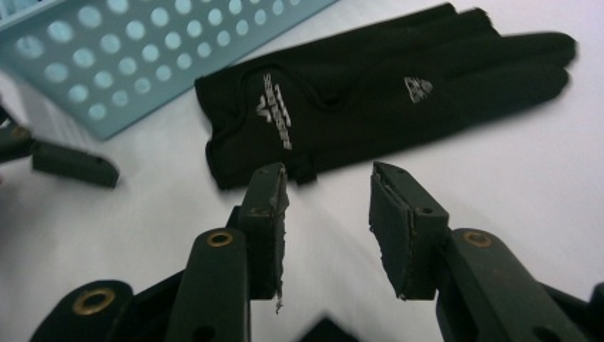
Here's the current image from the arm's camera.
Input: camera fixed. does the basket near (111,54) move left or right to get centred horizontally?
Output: Right.
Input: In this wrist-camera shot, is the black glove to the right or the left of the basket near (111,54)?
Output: Right.
